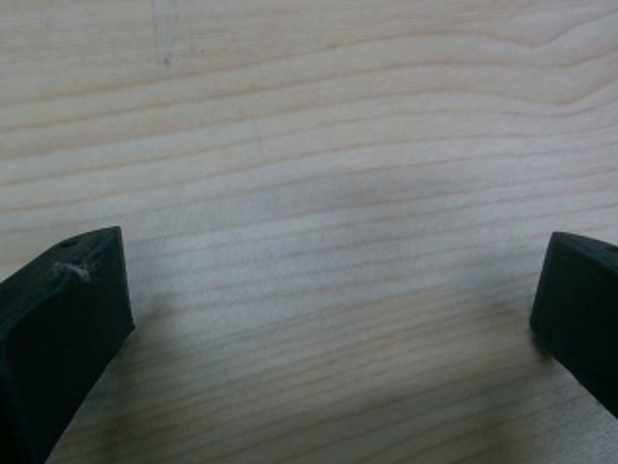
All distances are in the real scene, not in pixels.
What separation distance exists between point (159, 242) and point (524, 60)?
125 millimetres

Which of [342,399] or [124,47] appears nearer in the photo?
[342,399]

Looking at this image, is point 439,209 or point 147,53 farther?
point 147,53

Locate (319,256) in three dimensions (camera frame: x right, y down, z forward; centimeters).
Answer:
(0.3, 0.6, 10.7)

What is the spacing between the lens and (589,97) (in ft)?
0.422

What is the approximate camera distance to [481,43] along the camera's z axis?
139 millimetres

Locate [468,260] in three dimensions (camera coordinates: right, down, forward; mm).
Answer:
(40, 7, 106)

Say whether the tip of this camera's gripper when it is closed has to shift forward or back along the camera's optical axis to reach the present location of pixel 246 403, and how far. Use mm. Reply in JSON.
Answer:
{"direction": "back", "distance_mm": 20}

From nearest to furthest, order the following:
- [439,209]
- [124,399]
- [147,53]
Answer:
[124,399]
[439,209]
[147,53]

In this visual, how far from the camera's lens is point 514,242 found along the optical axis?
10.8 cm

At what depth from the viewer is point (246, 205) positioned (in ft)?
0.370

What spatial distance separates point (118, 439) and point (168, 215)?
5.5 cm

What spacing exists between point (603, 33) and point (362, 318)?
12.6 centimetres

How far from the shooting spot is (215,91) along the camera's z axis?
13.0 cm

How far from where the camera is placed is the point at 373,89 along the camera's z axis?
0.428 feet

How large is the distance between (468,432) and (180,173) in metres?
0.096

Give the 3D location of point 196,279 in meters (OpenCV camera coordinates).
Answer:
(-0.028, 0.012, 0.104)

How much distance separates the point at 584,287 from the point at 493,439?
0.038 metres

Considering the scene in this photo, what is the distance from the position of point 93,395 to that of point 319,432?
0.051 m

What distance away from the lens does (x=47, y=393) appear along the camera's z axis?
6.0 cm

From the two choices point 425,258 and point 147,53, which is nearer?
point 425,258

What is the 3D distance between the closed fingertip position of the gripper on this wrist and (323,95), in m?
0.047

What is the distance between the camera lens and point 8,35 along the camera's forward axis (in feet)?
0.463

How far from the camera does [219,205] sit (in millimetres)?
113

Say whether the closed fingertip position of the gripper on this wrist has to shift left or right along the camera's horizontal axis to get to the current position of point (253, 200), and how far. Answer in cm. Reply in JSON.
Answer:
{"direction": "left", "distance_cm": 2.0}

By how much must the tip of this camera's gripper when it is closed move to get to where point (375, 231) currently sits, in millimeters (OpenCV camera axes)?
(12, -2, -2)

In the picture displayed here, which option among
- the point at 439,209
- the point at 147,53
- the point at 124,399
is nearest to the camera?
the point at 124,399
